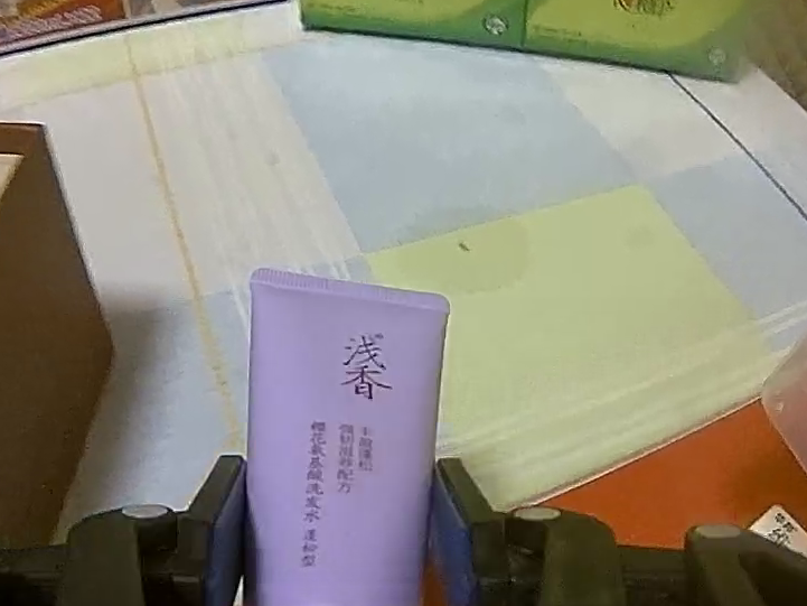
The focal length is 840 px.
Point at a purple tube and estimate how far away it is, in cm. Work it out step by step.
Pixel: (341, 419)
Endpoints: (246, 486), (429, 491)
Size in pixels = √((429 - 246)² + (491 - 486)²) = 183 px
True size ≈ 3.2 cm
Distance = focal length × true size / size in pixels = 840 × 3.2 / 183 = 14.7 cm
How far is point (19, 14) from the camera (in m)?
0.47
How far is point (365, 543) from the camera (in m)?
0.14
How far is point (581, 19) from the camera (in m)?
0.44
